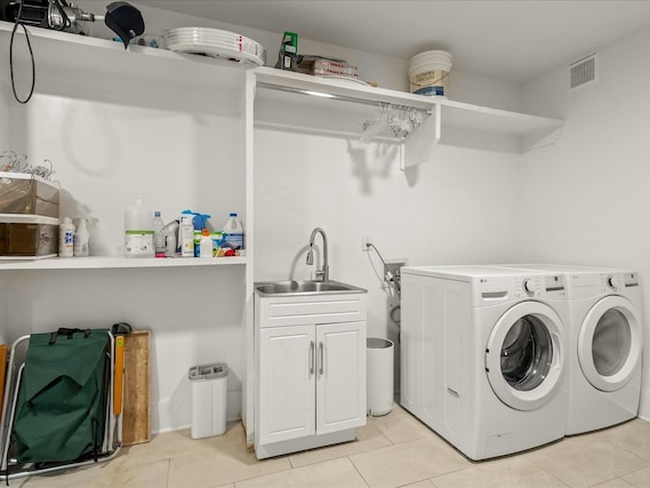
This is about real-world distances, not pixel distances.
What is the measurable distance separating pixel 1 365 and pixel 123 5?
67.0 inches

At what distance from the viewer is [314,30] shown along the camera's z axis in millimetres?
2206

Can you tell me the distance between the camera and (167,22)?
1978 millimetres

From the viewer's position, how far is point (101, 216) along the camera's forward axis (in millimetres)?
1858

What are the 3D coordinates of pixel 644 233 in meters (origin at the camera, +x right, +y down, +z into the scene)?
(2.00, -0.06, 2.23)

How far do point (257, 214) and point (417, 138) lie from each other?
1223 millimetres

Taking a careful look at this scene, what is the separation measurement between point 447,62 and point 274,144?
132 cm

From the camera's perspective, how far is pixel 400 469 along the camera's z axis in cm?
169

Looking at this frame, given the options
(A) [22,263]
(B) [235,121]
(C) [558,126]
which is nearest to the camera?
(A) [22,263]

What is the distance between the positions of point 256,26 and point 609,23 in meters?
2.19

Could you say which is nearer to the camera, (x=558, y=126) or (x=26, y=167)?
(x=26, y=167)

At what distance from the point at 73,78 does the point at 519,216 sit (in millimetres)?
3333

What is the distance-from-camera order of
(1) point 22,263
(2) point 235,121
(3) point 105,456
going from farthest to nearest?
(2) point 235,121
(3) point 105,456
(1) point 22,263

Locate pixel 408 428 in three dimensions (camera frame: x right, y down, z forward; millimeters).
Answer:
(495, 1098, 2080)

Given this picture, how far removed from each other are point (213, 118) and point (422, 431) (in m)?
2.23

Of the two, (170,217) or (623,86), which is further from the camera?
(623,86)

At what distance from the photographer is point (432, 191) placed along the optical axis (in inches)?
106

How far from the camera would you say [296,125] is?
7.48 feet

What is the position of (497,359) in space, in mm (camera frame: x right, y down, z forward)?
(854, 573, 1745)

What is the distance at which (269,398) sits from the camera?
1701 mm

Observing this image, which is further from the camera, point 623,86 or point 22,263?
point 623,86

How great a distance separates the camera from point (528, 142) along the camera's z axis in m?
2.97

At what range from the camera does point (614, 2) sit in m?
2.00
